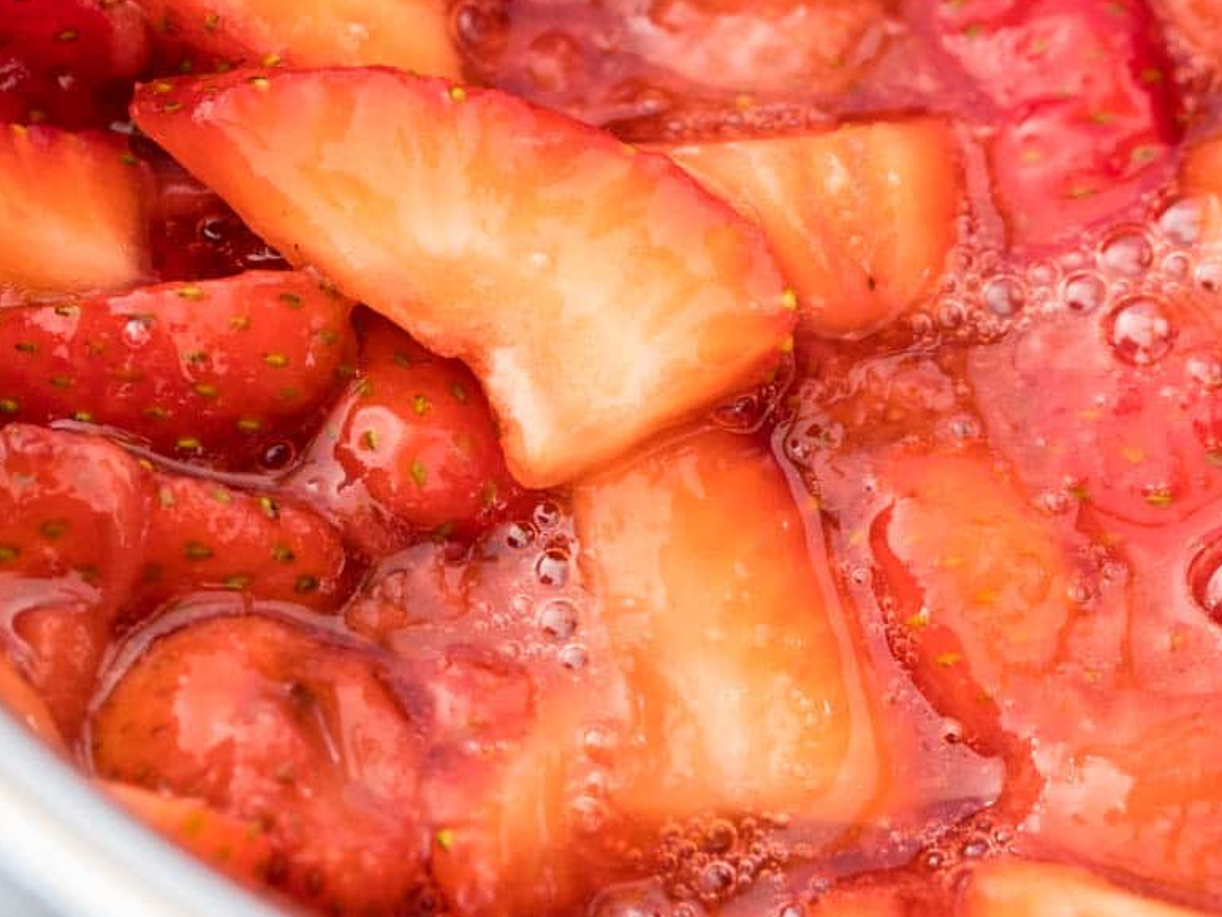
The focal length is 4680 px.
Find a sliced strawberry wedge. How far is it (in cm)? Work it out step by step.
Location: (496, 243)
Edges: (154, 89), (763, 374)
Apparent span = sqrt((763 - 154)^2 + (374 - 89)^2) = 672 px
True span ≈ 4.0 cm
Distance from the camera = focal length * true span / apparent span = 4680 * 4.0 / 672 = 27.9 cm
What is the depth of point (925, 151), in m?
0.296
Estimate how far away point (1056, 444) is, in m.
0.293
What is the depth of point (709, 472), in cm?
28.6
